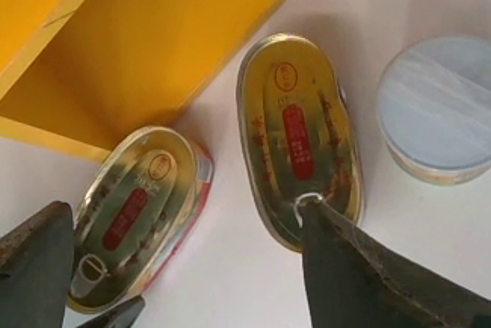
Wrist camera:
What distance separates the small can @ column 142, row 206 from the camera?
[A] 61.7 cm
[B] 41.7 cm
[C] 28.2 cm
B
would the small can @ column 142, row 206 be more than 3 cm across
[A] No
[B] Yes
B
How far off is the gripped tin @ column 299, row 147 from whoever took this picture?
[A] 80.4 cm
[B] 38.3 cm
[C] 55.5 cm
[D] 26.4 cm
B
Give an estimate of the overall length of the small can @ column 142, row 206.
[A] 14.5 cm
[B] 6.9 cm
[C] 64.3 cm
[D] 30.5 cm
A
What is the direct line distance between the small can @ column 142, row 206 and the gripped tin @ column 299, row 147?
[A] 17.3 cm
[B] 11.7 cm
B
